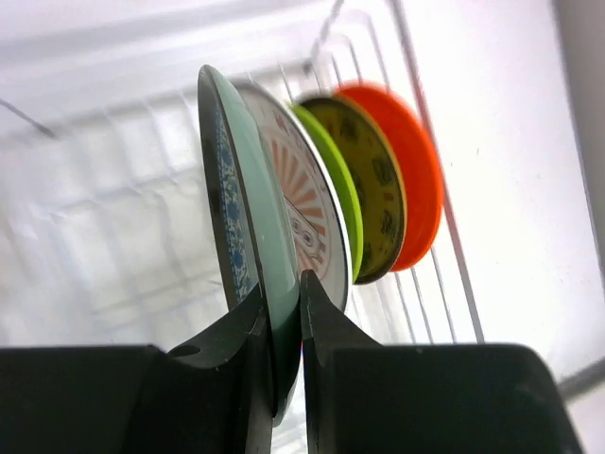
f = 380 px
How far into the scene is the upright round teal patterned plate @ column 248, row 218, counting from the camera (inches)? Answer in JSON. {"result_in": 4.5}
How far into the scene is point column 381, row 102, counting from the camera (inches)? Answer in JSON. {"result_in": 9.9}
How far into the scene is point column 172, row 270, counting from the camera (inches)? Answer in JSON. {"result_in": 13.3}
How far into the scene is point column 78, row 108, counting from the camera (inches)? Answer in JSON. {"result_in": 12.1}
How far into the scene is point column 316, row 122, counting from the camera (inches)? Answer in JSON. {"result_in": 9.1}
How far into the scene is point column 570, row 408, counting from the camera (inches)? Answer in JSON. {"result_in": 18.7}
